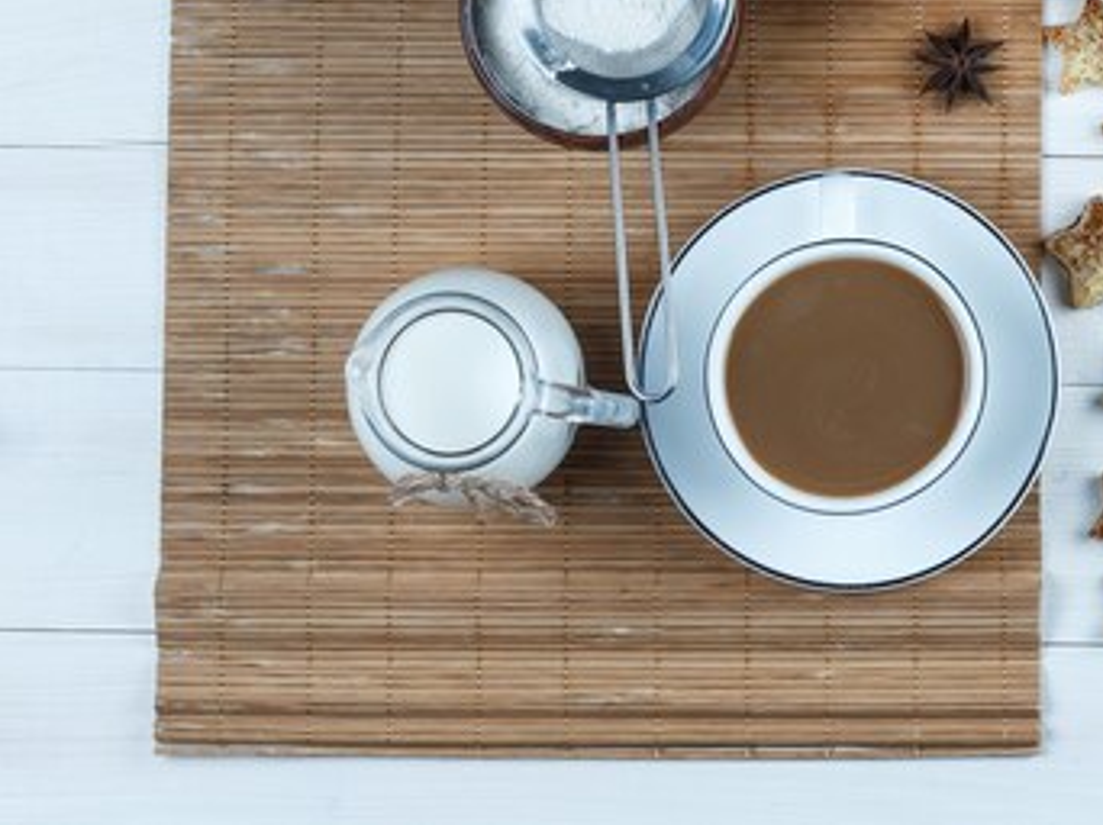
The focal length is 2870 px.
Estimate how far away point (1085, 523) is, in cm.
106.1
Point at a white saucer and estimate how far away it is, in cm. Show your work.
Location: (933, 504)
Endpoints: (833, 588), (882, 172)
Size in pixels = √((882 - 833)² + (588 - 172)²) = 419 px
Actual size ≈ 14.8 cm
Distance = focal length × actual size / size in pixels = 2870 × 14.8 / 419 = 101.4 cm
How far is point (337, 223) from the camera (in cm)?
105.4
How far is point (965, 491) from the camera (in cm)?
101.7
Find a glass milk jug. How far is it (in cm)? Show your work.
Location: (472, 388)
Endpoints: (346, 368), (636, 417)
Size in pixels = √((636 - 346)² + (417 - 368)²) = 294 px
Actual size ≈ 9.7 cm
Distance = focal length × actual size / size in pixels = 2870 × 9.7 / 294 = 94.7 cm
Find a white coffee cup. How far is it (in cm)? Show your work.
Location: (846, 256)
Endpoints: (707, 388), (982, 356)
Size in pixels = √((982 - 707)² + (388 - 356)²) = 277 px
Actual size ≈ 9.7 cm
Distance = focal length × actual size / size in pixels = 2870 × 9.7 / 277 = 100.5 cm
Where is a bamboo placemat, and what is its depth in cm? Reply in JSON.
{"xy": [417, 169], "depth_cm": 105.5}
